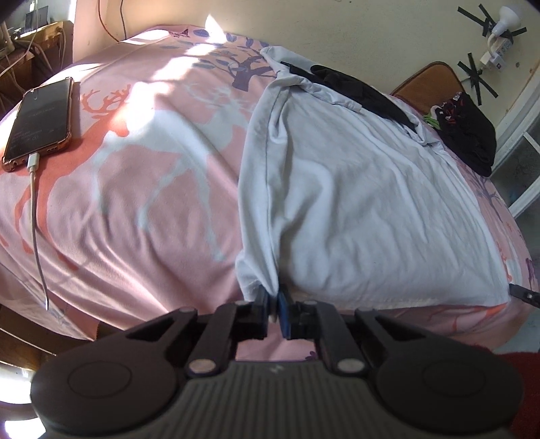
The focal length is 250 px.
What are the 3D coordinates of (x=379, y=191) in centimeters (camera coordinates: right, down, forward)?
(10.6, -4.2, 24.0)

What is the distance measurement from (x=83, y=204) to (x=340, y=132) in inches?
11.37

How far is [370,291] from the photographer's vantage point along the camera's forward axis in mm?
185

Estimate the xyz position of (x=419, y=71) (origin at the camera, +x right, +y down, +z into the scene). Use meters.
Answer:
(0.409, -0.458, 0.520)

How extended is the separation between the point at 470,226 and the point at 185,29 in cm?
73.6

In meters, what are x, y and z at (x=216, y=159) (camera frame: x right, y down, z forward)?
(-0.048, -0.059, 0.194)

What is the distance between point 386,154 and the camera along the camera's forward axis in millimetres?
303

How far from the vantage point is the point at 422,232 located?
235 mm

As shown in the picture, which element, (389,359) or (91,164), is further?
(91,164)

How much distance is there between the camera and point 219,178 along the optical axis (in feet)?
0.62

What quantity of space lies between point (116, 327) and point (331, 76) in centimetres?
44.3

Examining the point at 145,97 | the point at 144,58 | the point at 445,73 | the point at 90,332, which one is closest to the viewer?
the point at 90,332

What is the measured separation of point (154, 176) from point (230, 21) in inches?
21.86

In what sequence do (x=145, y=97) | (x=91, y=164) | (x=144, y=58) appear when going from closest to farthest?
(x=91, y=164)
(x=145, y=97)
(x=144, y=58)

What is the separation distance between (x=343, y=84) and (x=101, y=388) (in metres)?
0.48

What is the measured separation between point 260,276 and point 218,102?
212mm

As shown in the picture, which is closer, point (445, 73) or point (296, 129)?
point (296, 129)

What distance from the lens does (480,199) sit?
409 mm

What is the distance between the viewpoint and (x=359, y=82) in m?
0.39

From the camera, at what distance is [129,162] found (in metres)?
0.17

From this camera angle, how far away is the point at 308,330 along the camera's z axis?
0.10 meters

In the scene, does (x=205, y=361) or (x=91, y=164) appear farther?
(x=91, y=164)

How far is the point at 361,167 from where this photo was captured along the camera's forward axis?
25.4 cm
